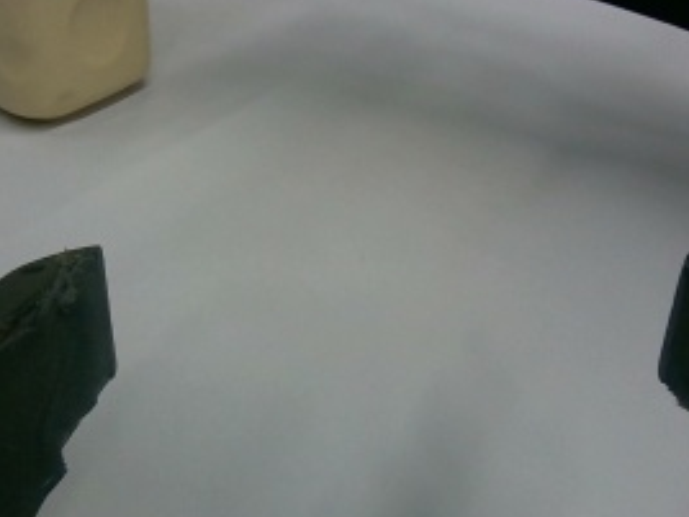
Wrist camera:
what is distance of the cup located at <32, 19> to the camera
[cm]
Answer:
21.9
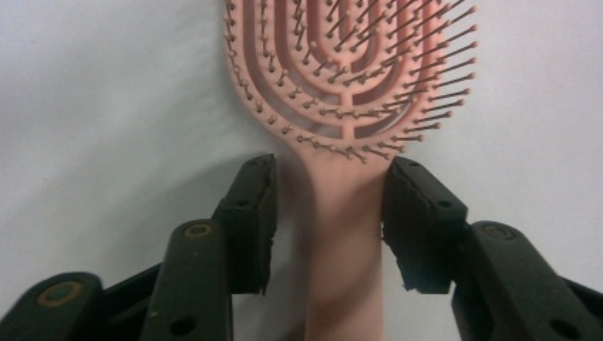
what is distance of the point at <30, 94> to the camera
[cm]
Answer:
9.8
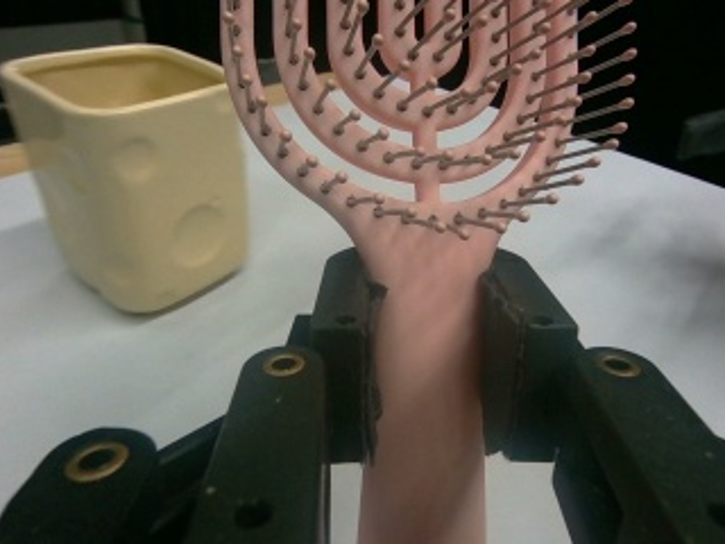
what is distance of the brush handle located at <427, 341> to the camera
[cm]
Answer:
9.2
